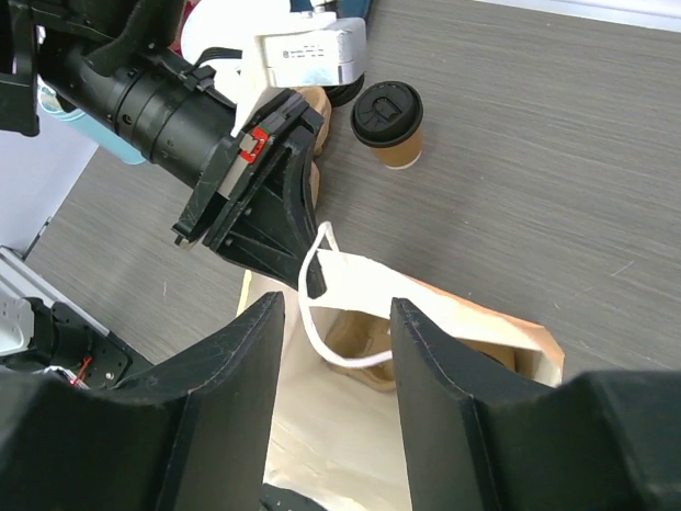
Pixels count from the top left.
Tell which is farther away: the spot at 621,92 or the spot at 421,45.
The spot at 421,45
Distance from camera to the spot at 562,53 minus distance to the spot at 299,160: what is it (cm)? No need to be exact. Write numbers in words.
Thirty-three centimetres
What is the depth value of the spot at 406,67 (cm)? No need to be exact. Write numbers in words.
Sixty-four centimetres
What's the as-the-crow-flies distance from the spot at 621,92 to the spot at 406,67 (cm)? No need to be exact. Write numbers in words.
Twenty-nine centimetres
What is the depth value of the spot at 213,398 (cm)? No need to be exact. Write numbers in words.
Seven centimetres
